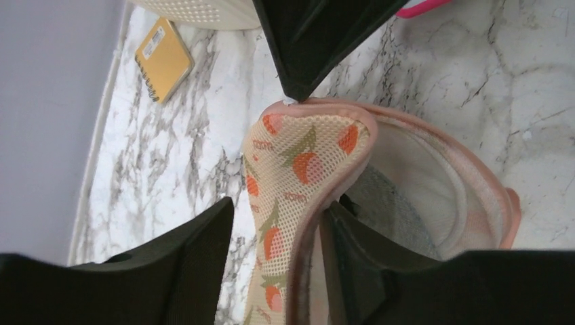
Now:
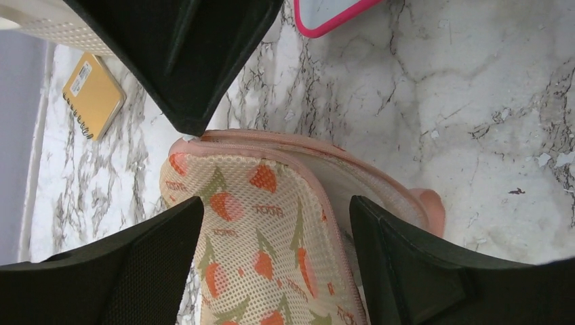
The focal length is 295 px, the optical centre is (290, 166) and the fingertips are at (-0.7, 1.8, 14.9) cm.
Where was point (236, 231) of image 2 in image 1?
[307, 197]
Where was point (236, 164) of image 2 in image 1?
[332, 123]
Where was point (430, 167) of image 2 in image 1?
[516, 170]
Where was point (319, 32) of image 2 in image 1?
[412, 12]
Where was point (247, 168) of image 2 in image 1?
[340, 127]
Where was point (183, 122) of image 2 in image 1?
[292, 86]
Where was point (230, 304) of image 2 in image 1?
[278, 270]
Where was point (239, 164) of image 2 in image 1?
[334, 123]
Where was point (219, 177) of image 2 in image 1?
[311, 137]
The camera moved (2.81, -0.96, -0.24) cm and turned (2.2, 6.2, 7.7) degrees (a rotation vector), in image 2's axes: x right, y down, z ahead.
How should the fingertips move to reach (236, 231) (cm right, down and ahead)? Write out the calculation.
Match in image 1: (307, 197)
Lens distortion: small
Without the rotation = (307, 197) rotated by (-2.2, -6.2, -7.7) degrees = (280, 208)
Parallax in x = 280 - 236 = 44 px
Pixels from centre = 280 - 290 = -10 px
Depth = (focal length * move right - pixels from centre * move ahead) / parallax = (295 * 2.81 - (-10) * (-0.24)) / 44 = (828.95 - 2.4) / 44 = 826.55 / 44 = 18.8 cm
Right of the camera = (x - centre x) * depth / focal length = (236 - 290) * 18.8 / 295 = -3.4 cm
Down from the camera = (y - centre y) * depth / focal length = (231 - 166) * 18.8 / 295 = 4.1 cm
Offset = (right, down, depth) - fingertips = (-3.4, 4.1, 18.8) - (-0.7, 1.8, 14.9) = (-2.7, 2.3, 3.9) cm
Is that point where the fingertips would close? no
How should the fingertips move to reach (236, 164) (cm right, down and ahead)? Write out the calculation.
Match in image 1: (332, 123)
Lens distortion: small
Without the rotation = (332, 123) rotated by (-2.2, -6.2, -7.7) degrees = (294, 132)
Parallax in x = 294 - 236 = 58 px
Pixels from centre = 294 - 290 = 4 px
Depth = (focal length * move right - pixels from centre * move ahead) / parallax = (295 * 2.81 - 4 * (-0.24)) / 58 = (828.95 - (-0.96)) / 58 = 829.91 / 58 = 14.3 cm
Right of the camera = (x - centre x) * depth / focal length = (236 - 290) * 14.3 / 295 = -2.6 cm
Down from the camera = (y - centre y) * depth / focal length = (164 - 166) * 14.3 / 295 = -0.1 cm
Offset = (right, down, depth) - fingertips = (-2.6, -0.1, 14.3) - (-0.7, 1.8, 14.9) = (-1.9, -1.9, -0.6) cm
Is that point where the fingertips would close? maybe
